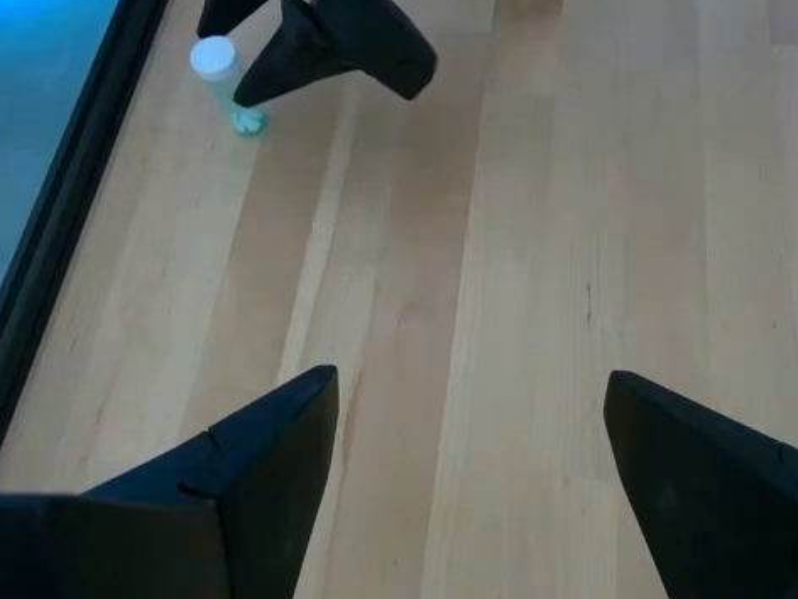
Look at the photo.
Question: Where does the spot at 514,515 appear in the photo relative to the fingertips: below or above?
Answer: below

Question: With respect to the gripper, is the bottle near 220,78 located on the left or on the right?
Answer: left

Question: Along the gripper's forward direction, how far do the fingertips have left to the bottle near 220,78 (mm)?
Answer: 238

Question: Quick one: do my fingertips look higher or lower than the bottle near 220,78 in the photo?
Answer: lower

